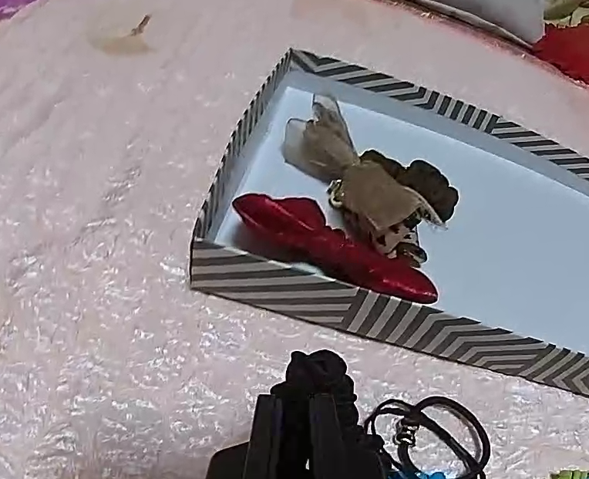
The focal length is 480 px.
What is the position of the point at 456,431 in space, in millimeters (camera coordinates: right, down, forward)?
(80, 92, 208)

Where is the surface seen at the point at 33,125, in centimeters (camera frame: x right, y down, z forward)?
(-18.8, -8.7, 30.0)

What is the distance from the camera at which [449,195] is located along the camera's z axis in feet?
0.988

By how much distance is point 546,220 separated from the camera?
13.44 inches

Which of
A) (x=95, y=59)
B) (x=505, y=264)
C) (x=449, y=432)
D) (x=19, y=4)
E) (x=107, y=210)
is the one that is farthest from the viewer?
(x=19, y=4)

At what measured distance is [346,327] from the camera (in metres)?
0.230

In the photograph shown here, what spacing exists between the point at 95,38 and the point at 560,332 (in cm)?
46.2

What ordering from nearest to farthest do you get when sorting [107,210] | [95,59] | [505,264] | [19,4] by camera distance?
[107,210]
[505,264]
[95,59]
[19,4]

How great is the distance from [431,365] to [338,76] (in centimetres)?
24.6

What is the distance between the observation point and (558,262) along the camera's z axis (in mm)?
311

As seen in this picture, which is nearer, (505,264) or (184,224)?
(184,224)

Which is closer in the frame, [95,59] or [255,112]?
[255,112]

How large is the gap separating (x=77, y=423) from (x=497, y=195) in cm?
32.4

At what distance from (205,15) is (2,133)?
0.277m

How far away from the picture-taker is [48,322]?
203mm

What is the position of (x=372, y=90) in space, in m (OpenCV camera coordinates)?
(0.064, -0.123, 0.374)

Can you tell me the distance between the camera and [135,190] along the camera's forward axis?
10.76 inches

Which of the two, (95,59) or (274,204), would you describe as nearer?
(274,204)

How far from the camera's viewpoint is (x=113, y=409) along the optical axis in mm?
182

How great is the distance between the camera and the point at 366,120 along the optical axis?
0.372 m

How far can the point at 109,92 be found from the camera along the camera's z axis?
34.3 centimetres

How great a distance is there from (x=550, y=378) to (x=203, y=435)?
0.187 metres

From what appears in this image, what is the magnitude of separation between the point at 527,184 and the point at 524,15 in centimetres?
68.5
